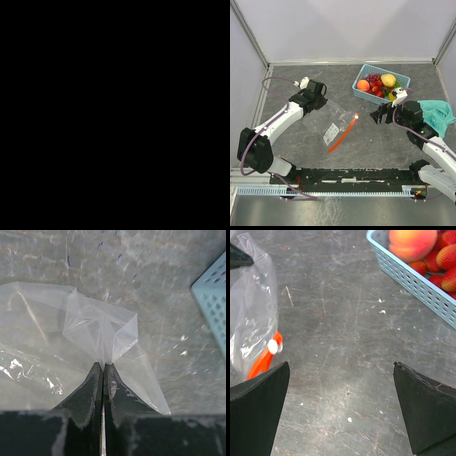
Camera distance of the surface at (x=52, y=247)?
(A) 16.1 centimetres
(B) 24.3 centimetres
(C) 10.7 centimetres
(B)
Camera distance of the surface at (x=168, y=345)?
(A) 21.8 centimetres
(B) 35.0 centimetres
(B)
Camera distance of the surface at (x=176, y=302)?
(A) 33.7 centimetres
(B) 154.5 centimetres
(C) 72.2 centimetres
(A)
